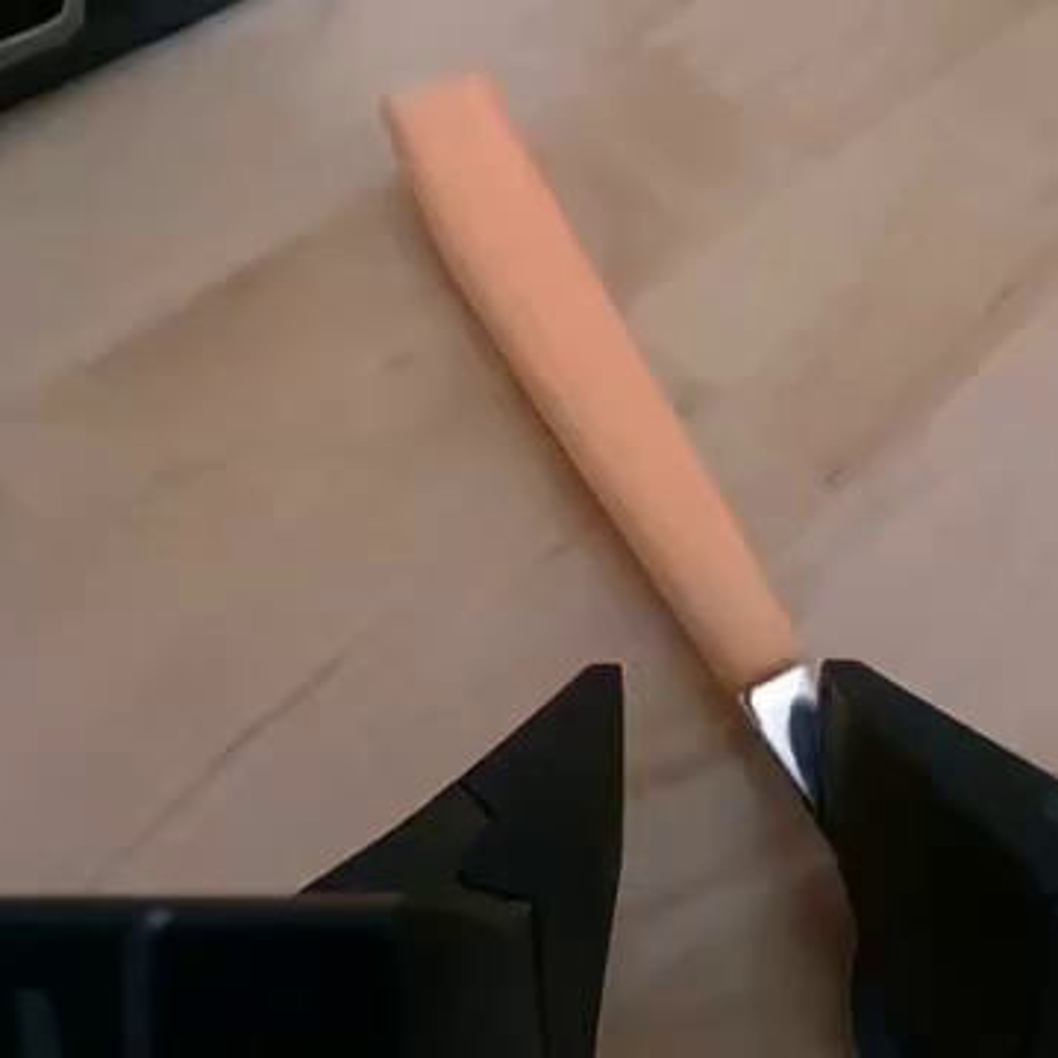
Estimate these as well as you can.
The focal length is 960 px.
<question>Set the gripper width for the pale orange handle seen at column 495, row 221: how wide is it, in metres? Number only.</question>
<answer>0.016</answer>
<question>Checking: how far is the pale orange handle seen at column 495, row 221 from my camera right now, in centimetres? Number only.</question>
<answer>14.0</answer>
